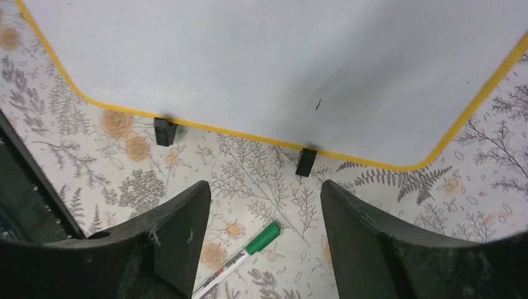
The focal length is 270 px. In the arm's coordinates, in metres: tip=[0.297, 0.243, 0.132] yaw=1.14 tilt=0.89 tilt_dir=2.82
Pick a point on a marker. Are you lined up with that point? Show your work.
Marker: pixel (270, 233)
Going straight down, the gripper lands at: (284, 170)
Error right in the picture ~ -0.013 m
Error up in the picture ~ -0.064 m
Picture right, in the arm's axes = (cos(yaw), sin(yaw)) = (cos(1.14), sin(1.14)) = (0.418, 0.909)
Picture up, in the arm's axes = (-sin(yaw), cos(yaw)) = (-0.909, 0.418)
Move = error right * picture right + error up * picture up = -0.013 * (0.418, 0.909) + (-0.064) * (-0.909, 0.418) = (0.053, -0.039) m
New position = tip + move = (0.297, 0.243) + (0.053, -0.039) = (0.350, 0.204) m
Length of the move = sqrt(0.053**2 + (-0.039)**2) = 0.066 m
Lined up (within 0.02 m)? 0.066 >= 0.02, so no
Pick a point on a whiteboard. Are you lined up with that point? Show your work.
Whiteboard: pixel (350, 77)
Going straight down, the gripper lands at: (284, 170)
Error right in the picture ~ 0.054 m
Error up in the picture ~ 0.070 m
Picture right, in the arm's axes = (cos(yaw), sin(yaw)) = (cos(1.14), sin(1.14)) = (0.418, 0.909)
Picture up, in the arm's axes = (-sin(yaw), cos(yaw)) = (-0.909, 0.418)
Move = error right * picture right + error up * picture up = 0.054 * (0.418, 0.909) + 0.070 * (-0.909, 0.418) = (-0.041, 0.078) m
New position = tip + move = (0.297, 0.243) + (-0.041, 0.078) = (0.256, 0.321) m
Length of the move = sqrt((-0.041)**2 + 0.078**2) = 0.088 m
Lined up (within 0.02 m)? 0.088 >= 0.02, so no
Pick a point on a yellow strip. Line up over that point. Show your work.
Yellow strip: pixel (381, 165)
Going straight down, the gripper lands at: (284, 170)
Error right in the picture ~ 0.091 m
Error up in the picture ~ 0.006 m
Picture right, in the arm's axes = (cos(yaw), sin(yaw)) = (cos(1.14), sin(1.14)) = (0.418, 0.909)
Picture up, in the arm's axes = (-sin(yaw), cos(yaw)) = (-0.909, 0.418)
Move = error right * picture right + error up * picture up = 0.091 * (0.418, 0.909) + 0.006 * (-0.909, 0.418) = (0.033, 0.085) m
New position = tip + move = (0.297, 0.243) + (0.033, 0.085) = (0.330, 0.328) m
Length of the move = sqrt(0.033**2 + 0.085**2) = 0.091 m
Lined up already (within 0.02 m)? 0.091 >= 0.02, so no
